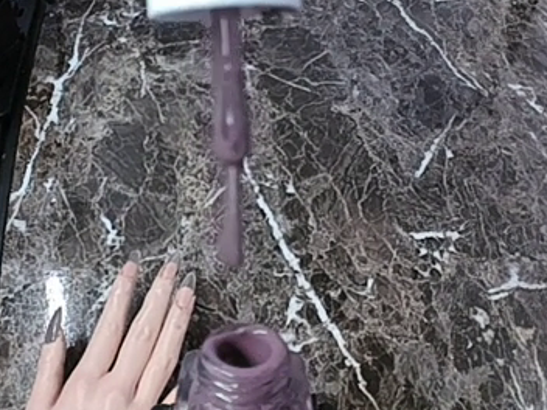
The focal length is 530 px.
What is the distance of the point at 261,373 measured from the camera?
69mm

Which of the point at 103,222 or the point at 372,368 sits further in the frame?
the point at 103,222

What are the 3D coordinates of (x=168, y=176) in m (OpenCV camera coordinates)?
(-0.080, -0.022, 0.402)

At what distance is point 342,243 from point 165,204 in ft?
0.43

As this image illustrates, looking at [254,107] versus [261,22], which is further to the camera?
[261,22]

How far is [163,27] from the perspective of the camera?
0.50 m

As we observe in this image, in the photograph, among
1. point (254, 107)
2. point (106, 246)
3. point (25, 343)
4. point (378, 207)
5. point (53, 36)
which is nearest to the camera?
point (25, 343)

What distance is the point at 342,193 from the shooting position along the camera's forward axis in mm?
401

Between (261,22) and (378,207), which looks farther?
(261,22)

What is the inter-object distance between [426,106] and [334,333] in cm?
22.9

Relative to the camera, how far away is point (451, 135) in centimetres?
44.0

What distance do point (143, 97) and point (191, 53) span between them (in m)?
0.07

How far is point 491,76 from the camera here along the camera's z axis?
0.49m

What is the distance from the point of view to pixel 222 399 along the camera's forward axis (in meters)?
0.07

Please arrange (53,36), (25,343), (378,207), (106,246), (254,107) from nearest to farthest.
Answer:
(25,343)
(106,246)
(378,207)
(254,107)
(53,36)

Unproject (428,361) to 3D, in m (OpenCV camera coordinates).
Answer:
(0.101, 0.103, 0.330)

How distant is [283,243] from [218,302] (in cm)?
6.3

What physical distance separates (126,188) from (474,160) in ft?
0.93

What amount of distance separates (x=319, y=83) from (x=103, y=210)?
219 millimetres

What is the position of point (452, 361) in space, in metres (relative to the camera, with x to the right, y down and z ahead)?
(0.119, 0.104, 0.331)

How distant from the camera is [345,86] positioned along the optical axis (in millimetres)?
466

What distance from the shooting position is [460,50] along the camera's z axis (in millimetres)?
507

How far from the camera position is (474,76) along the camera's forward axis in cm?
48.4
